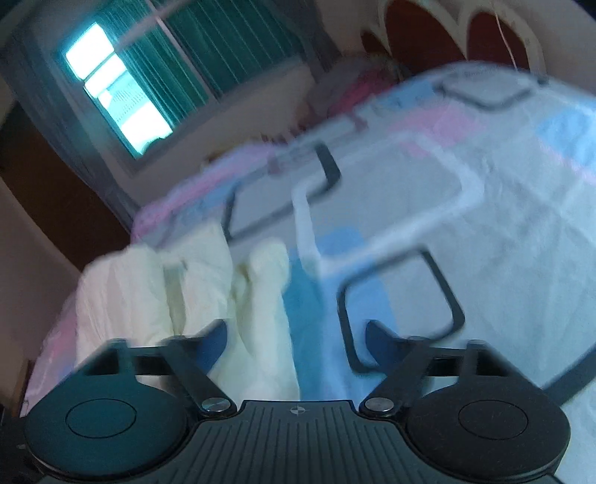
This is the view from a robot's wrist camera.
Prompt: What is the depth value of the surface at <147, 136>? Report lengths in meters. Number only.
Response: 1.771

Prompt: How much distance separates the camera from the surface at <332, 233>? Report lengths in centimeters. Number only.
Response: 36.1

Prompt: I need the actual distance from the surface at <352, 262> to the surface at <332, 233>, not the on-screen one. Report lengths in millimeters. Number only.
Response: 65

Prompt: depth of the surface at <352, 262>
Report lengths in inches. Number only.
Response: 12.2

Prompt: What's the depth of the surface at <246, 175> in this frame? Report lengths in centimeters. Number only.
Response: 69.2

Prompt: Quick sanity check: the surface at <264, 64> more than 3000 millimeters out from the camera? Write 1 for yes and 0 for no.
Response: 0

